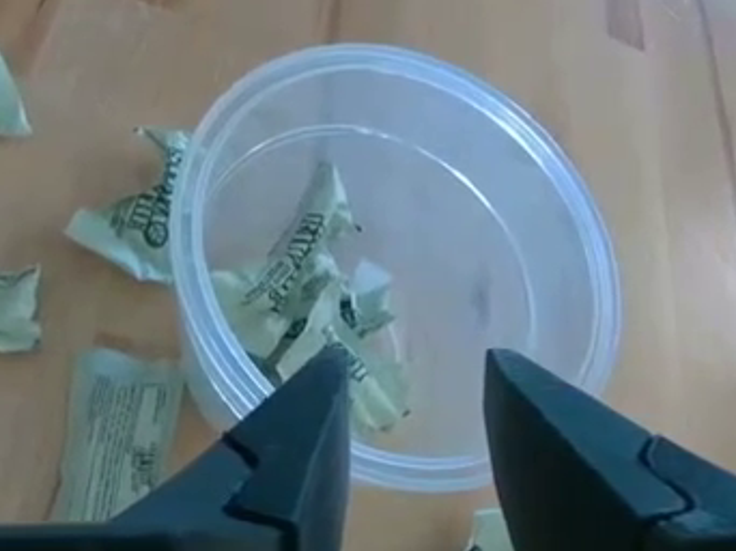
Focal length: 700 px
**In your own frame, how far and which ways do you need to move to touch the green-and-white packet near (x=123, y=390)? Reply in plain English.**
To get to the green-and-white packet near (x=123, y=390): 7.9 centimetres to the left, 4.6 centimetres down and 7.7 centimetres forward.

**how far do the fingers have to go forward to get to the translucent cup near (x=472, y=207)
Reply in plain English.**
I'd say 9.9 centimetres.

**Left or right of the claw is the translucent cup? Reply in plain English.**
Right, I think.

